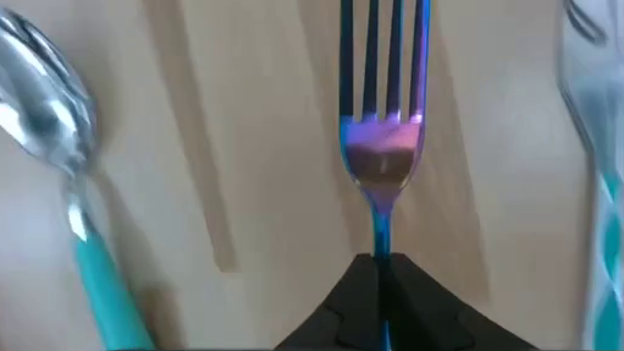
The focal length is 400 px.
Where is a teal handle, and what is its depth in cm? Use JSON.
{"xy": [119, 322], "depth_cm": 15.1}
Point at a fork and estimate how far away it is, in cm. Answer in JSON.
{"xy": [382, 141], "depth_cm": 10.9}
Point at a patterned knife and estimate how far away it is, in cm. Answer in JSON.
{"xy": [594, 53], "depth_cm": 12.7}
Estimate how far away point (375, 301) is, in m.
0.08
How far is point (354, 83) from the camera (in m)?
0.11
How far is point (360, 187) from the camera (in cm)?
11.0
